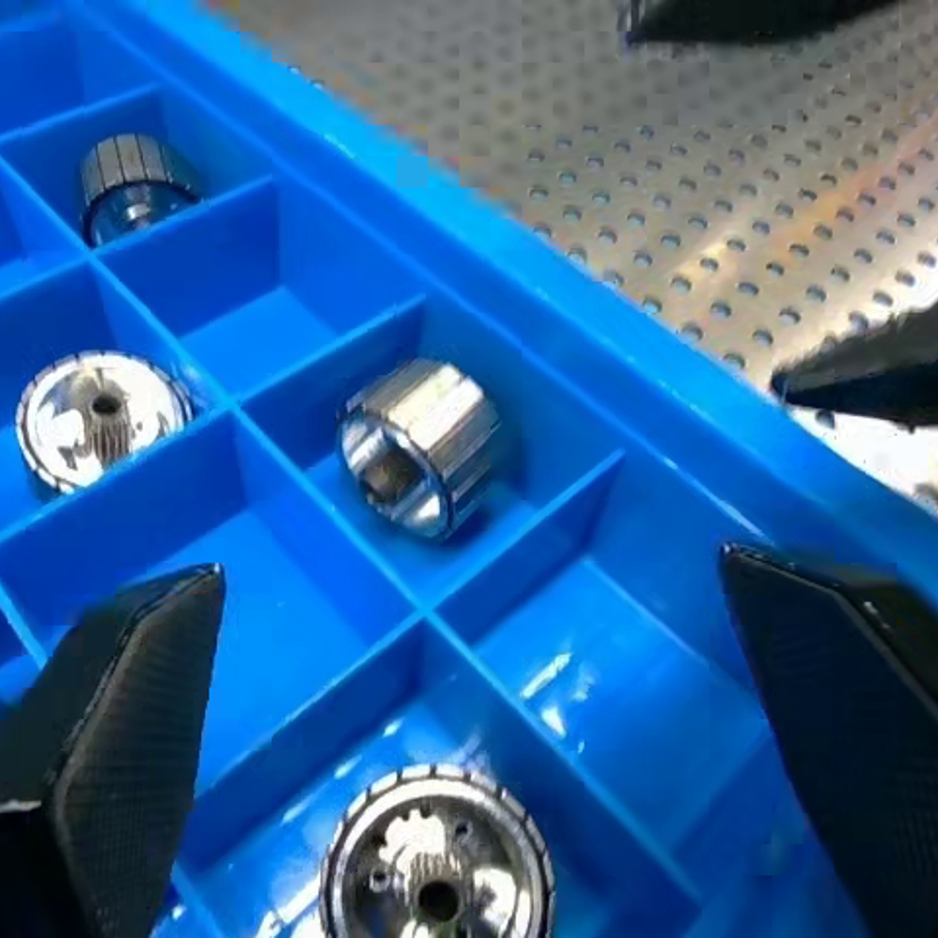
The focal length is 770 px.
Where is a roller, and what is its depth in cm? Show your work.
Pixel: (428, 872)
Endpoints: (329, 852), (548, 852)
Span in the image = 548 - 329 = 219 px
Actual span ≈ 3.7 cm
Depth = focal length · actual span / span in the image = 770 · 3.7 / 219 = 13.0 cm
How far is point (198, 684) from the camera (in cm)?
9.3
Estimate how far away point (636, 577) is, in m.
0.168
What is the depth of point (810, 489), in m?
0.119
